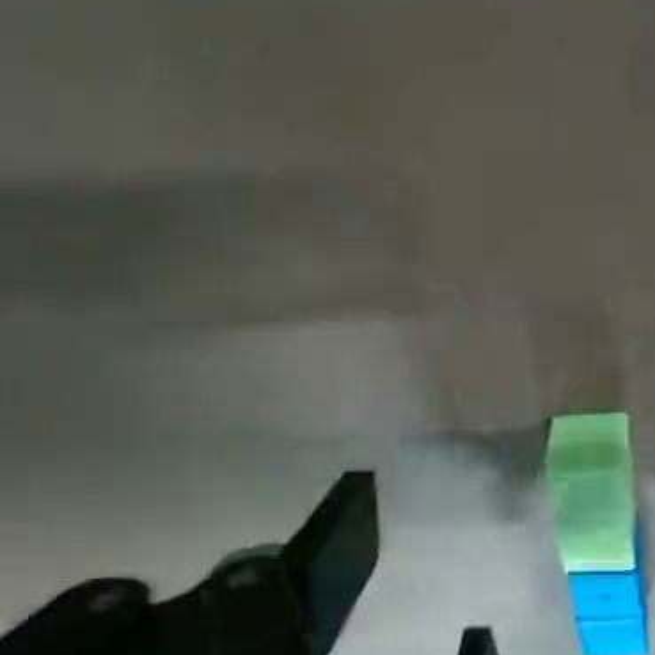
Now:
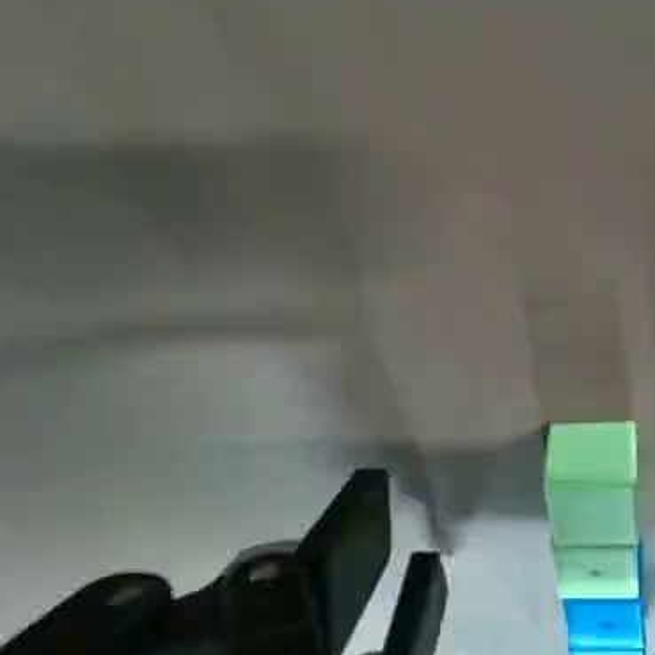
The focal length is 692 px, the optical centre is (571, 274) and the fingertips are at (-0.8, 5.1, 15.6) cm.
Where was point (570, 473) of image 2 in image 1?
[570, 459]
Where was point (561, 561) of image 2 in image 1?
[564, 533]
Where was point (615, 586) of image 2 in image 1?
[613, 560]
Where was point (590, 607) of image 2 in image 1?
[590, 580]
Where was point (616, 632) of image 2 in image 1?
[615, 602]
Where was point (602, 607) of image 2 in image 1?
[601, 580]
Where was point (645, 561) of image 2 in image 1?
[643, 536]
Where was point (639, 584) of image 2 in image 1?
[636, 558]
